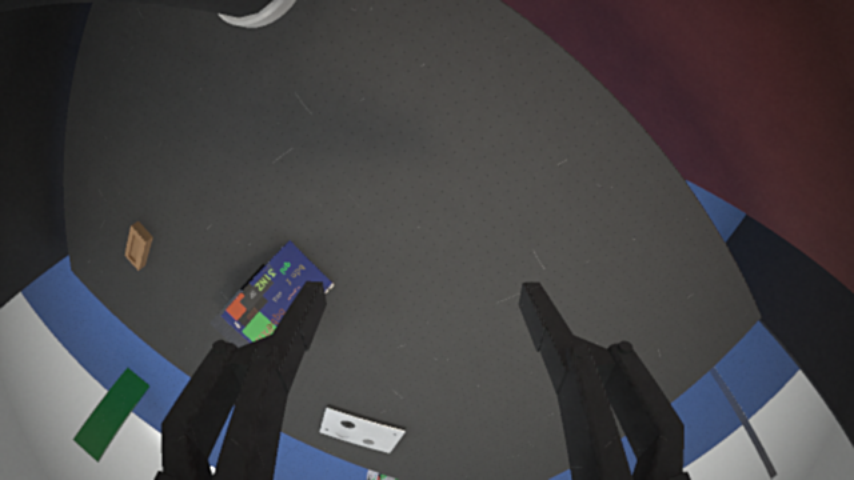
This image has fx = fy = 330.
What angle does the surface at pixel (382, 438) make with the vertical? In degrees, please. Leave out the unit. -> 90
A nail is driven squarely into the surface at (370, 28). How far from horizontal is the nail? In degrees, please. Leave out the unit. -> 90
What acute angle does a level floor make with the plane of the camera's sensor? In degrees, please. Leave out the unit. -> 26
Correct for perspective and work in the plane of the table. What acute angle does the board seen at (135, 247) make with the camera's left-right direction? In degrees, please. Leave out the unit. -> 45
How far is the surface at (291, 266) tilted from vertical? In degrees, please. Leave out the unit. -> 43
